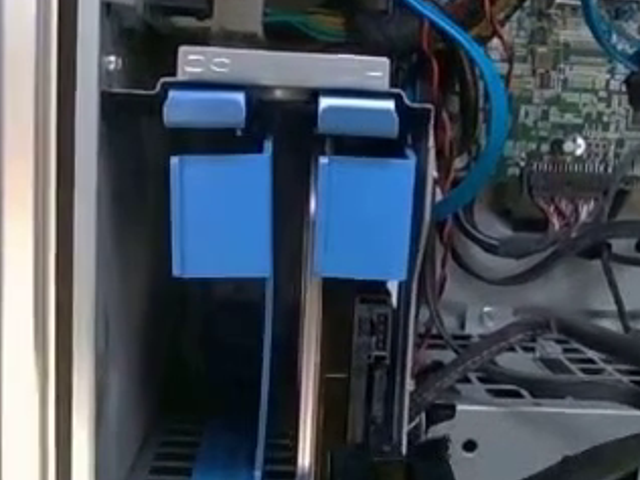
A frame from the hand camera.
Prompt: In the actual world, point (308, 134) is how far from point (505, 15)?
Response: 10 centimetres

Prompt: Please report the distance between the lens and the disk near (365, 223).
Response: 17 centimetres

Prompt: Guess how far point (636, 169) is from the lens.
Response: 31 centimetres

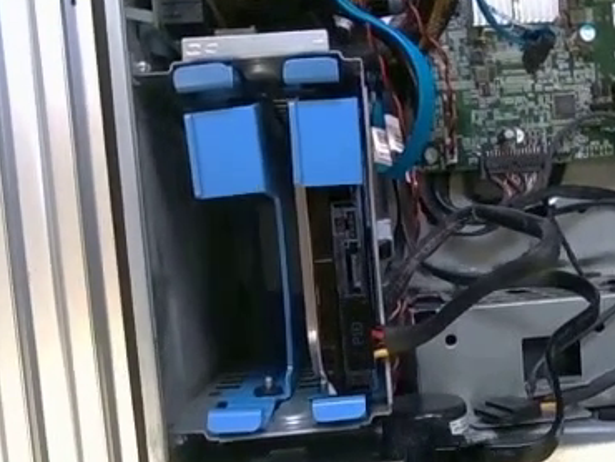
Prompt: In the actual world, the disk near (344, 273) is how far from point (165, 240)?
Response: 6 centimetres

Prompt: Please report the distance between the lens and the disk near (344, 273).
Response: 21 centimetres

Prompt: Guess how far point (476, 196) is from the lens.
Response: 34 centimetres

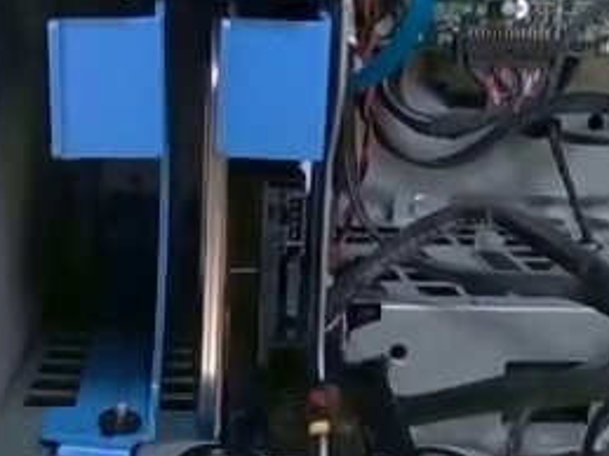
Prompt: In the actual world, point (137, 363) is how far from the disk near (276, 83)?
Response: 11 centimetres

Prompt: Please report the distance between the lens and point (358, 292).
Response: 25 centimetres

Prompt: Guess how far point (109, 74) is from the lens.
Response: 17 centimetres

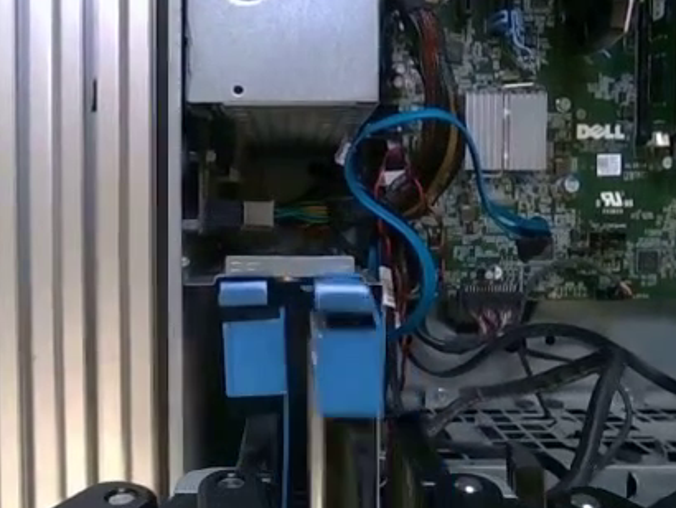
Prompt: In the actual world, point (241, 124) is how far from the disk near (348, 470)?
Response: 13 centimetres

Prompt: Please report the distance between the lens and the disk near (348, 470).
Response: 20 centimetres

Prompt: Guess how far point (653, 325) is from the lens.
Response: 39 centimetres

